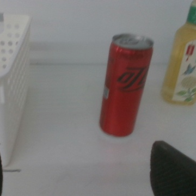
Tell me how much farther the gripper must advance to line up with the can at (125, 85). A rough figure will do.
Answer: 22 centimeters
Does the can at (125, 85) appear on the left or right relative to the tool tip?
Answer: right
